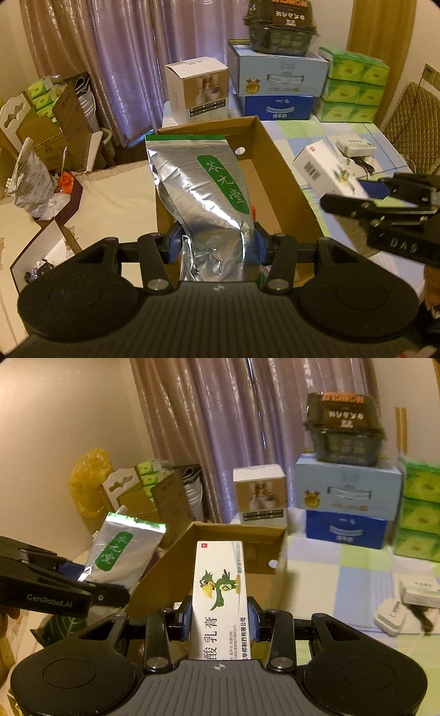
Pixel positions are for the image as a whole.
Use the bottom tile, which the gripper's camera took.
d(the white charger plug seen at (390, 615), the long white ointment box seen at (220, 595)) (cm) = 36
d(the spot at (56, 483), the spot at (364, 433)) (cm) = 166
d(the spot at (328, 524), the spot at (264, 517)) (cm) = 18
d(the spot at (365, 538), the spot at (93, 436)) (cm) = 183
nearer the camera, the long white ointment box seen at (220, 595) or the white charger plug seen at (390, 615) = long white ointment box
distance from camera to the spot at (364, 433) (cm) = 34
